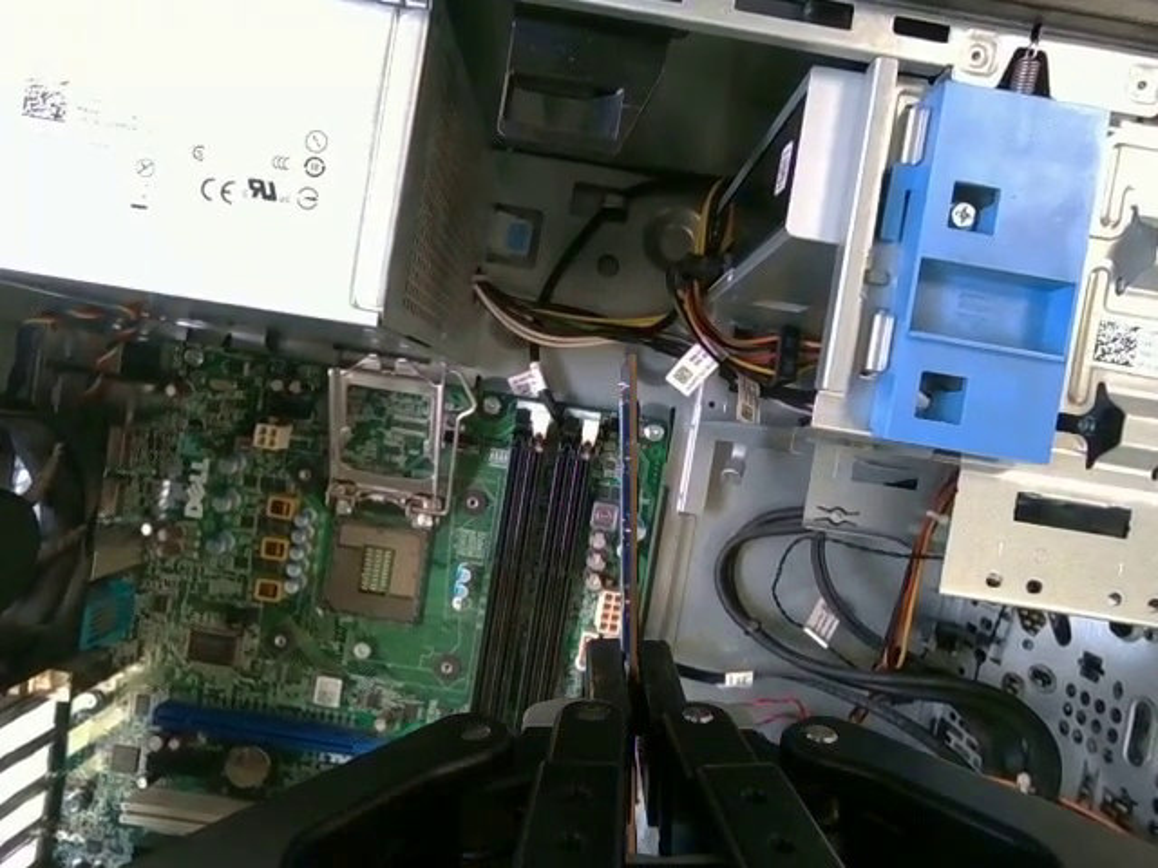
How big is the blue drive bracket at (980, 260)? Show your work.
True size ≈ 8.1 cm
Edges: (948, 449), (1009, 92)
Size in the image = √((1009 - 948)² + (449 - 92)²) = 362 px
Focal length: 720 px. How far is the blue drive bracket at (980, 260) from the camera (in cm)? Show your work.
Distance = focal length × true size / size in the image = 720 × 8.1 / 362 = 16.1 cm
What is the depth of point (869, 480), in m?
0.274
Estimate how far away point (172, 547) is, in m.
0.314
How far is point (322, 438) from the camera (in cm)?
31.2
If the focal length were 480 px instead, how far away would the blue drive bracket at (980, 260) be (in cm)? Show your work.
Distance = focal length × true size / size in the image = 480 × 8.1 / 362 = 10.7 cm
